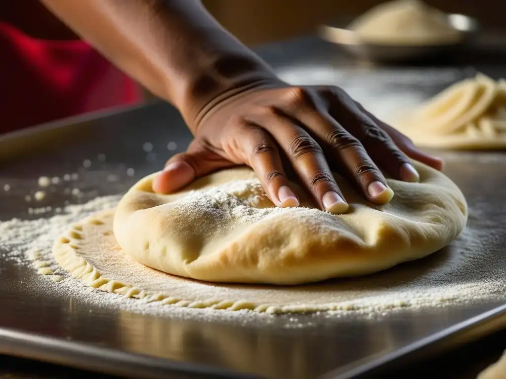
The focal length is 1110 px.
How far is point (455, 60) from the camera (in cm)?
141.7
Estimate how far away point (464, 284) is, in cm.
70.0
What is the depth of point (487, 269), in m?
0.73
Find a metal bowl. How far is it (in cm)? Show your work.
Position in the image: (398, 50)
Edges: (323, 38), (475, 33)
Size in pixels = √((475 - 323)² + (38 - 33)²) = 152 px
True size ≈ 19.0 cm
Distance from the camera = focal length · true size / size in pixels = 1110 · 19.0 / 152 = 138.8 cm
